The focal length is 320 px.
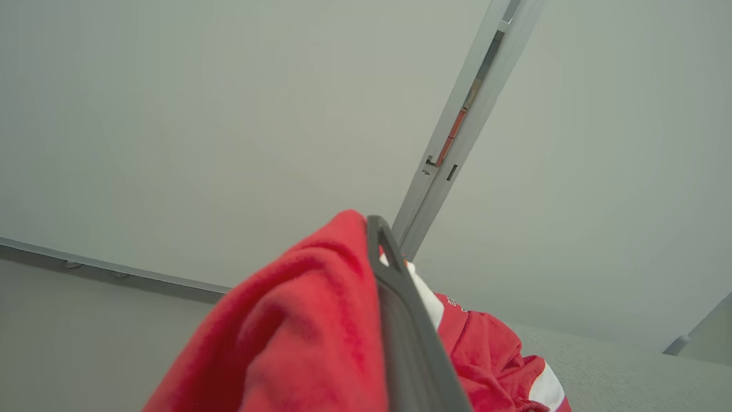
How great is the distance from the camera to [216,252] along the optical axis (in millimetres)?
665

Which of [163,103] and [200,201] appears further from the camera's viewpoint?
[200,201]

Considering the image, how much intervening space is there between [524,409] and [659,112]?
2.196ft

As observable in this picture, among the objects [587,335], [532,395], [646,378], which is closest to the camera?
[532,395]

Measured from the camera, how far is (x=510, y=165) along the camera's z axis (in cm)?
65.5

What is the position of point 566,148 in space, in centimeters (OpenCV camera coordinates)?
(40.2, -11.6, 65.2)

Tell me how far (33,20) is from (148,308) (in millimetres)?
570

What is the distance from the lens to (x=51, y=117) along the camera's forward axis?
0.505 meters

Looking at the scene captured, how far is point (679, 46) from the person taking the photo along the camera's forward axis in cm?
58.2

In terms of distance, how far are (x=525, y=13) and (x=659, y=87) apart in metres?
0.320

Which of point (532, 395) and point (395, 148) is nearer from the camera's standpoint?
point (532, 395)

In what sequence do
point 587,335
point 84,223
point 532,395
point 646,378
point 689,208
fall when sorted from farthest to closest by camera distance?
point 587,335 → point 689,208 → point 84,223 → point 646,378 → point 532,395

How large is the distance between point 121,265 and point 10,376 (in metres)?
0.246

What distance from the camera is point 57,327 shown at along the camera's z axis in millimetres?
568

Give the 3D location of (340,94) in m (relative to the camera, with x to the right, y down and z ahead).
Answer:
(-0.044, -0.196, 0.557)

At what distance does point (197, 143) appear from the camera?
1.840 ft

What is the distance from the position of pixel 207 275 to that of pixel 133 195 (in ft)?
0.734

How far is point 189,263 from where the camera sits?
669mm

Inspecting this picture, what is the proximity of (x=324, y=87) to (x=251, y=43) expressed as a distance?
5.35 inches

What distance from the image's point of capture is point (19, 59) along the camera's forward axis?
0.458 m

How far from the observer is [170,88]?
51.3cm

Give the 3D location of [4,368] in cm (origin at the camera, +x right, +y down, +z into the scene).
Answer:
(-60.2, 27.3, 47.5)

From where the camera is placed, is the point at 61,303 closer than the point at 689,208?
Yes
